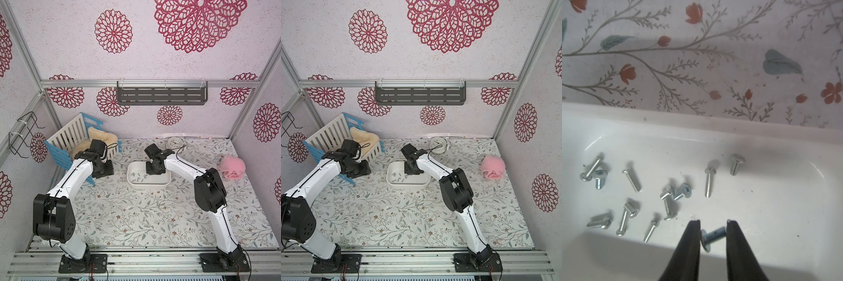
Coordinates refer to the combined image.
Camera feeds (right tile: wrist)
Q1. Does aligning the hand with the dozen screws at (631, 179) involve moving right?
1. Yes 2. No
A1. 2. No

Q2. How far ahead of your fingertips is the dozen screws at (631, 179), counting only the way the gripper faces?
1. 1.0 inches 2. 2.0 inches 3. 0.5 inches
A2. 2. 2.0 inches

